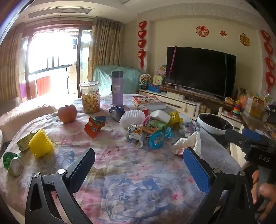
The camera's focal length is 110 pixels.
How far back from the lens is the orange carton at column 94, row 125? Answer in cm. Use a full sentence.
The orange carton at column 94, row 125 sits 40.3 centimeters from the camera.

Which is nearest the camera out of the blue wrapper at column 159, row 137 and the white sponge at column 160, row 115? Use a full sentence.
Measured from the camera, the closer of the blue wrapper at column 159, row 137 and the white sponge at column 160, row 115 is the blue wrapper.

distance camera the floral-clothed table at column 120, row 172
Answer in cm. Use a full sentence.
From where the picture was taken, the floral-clothed table at column 120, row 172 is about 25.7 centimeters away.

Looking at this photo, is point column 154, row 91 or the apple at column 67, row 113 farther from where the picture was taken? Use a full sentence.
Of point column 154, row 91 and the apple at column 67, row 113, the one with the larger depth is point column 154, row 91.

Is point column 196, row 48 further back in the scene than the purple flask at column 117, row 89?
yes

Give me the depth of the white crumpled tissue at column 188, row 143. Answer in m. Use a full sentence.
The white crumpled tissue at column 188, row 143 sits 0.300 meters from the camera.

